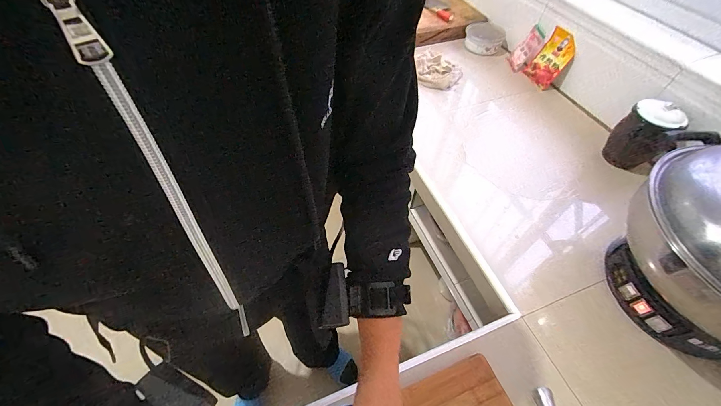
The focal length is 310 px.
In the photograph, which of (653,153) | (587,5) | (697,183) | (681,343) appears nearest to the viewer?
(697,183)

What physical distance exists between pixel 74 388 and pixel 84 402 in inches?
0.63

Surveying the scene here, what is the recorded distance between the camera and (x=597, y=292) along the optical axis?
61.8 cm

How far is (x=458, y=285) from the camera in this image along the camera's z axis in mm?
1019

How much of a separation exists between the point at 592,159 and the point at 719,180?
1.512 feet

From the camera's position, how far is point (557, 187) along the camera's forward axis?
41.16 inches

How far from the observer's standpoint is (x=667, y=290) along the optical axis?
0.488 m

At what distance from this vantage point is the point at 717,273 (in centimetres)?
40.2

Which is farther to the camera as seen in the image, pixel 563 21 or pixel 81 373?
pixel 563 21

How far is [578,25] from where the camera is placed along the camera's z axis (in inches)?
32.37

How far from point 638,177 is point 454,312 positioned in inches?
29.49

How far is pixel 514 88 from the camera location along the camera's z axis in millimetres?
1058

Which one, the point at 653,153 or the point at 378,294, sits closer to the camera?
the point at 378,294

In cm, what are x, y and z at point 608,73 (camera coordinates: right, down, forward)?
(60.9, -31.8, 75.8)

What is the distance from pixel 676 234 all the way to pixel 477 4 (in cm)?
102.2

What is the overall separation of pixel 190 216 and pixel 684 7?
81.8 cm

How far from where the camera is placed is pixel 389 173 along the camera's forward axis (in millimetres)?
337

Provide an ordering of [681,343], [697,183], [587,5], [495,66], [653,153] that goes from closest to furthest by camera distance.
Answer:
[697,183]
[681,343]
[653,153]
[587,5]
[495,66]

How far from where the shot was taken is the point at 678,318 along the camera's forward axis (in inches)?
19.66

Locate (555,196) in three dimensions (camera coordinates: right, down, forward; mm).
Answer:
(683, -23, 1083)

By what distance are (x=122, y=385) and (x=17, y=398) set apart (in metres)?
0.072

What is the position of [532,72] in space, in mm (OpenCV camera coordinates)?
(542, -412, 972)

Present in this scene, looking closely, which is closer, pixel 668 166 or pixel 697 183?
pixel 697 183
